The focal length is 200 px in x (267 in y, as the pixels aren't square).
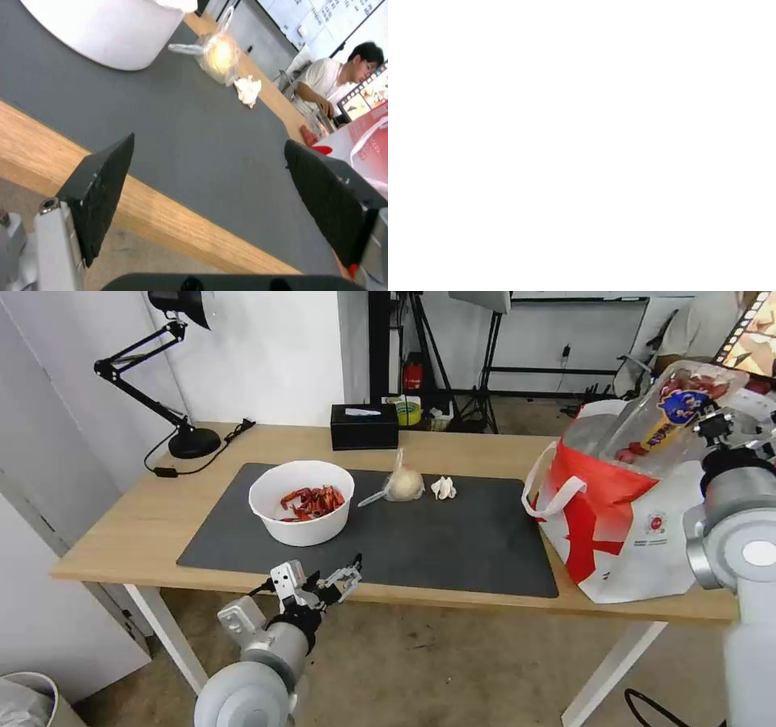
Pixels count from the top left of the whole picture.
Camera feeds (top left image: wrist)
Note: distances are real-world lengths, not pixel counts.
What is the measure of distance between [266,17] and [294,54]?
27.12 inches

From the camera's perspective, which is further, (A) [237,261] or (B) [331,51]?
(B) [331,51]

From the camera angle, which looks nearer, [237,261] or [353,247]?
[353,247]

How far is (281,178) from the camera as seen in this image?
0.402 meters

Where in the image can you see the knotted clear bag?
(218,54)

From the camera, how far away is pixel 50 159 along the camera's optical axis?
0.151 meters

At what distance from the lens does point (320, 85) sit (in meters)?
1.940

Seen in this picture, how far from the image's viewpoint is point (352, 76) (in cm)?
175.1

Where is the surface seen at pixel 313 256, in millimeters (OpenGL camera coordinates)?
(206, -141, -335)

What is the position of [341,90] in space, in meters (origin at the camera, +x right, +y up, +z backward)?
(1.329, 0.386, -1.755)

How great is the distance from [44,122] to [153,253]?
864 mm

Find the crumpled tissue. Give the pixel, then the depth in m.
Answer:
(249, 90), 0.460 m

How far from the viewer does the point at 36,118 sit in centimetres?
15.7

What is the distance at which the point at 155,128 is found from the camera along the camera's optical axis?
238mm

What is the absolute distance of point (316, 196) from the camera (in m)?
0.096

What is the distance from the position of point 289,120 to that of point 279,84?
71.03 inches

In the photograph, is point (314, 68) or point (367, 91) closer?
point (367, 91)

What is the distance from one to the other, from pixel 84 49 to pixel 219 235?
0.690 feet

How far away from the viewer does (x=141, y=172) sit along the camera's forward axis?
0.198 m
